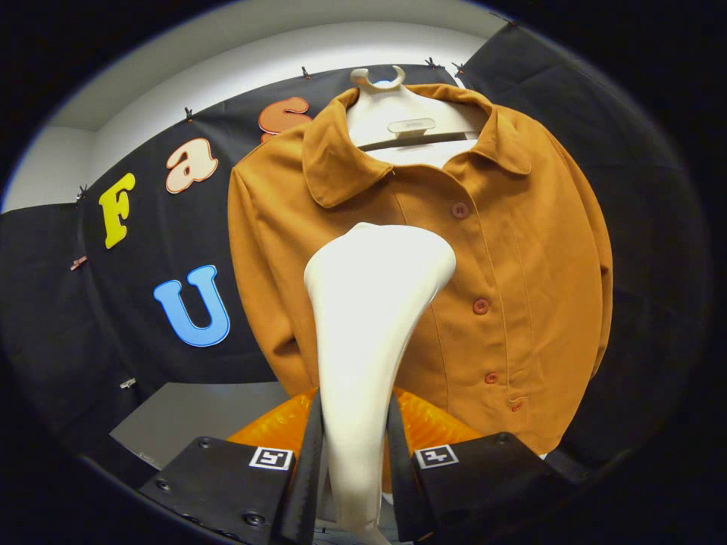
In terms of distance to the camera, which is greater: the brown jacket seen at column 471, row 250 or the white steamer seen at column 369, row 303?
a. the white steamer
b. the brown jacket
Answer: b.
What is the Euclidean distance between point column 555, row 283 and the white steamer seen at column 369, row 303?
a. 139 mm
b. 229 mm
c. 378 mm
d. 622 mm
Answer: b.
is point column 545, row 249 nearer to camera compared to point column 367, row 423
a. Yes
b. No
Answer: b.
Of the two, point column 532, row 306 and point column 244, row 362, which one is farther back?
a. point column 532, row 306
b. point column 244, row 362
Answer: b.
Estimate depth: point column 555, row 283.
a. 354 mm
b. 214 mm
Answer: b.
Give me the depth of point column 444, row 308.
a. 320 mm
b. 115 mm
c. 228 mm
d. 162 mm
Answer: c.
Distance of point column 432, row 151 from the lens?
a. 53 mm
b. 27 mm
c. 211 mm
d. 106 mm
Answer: c.
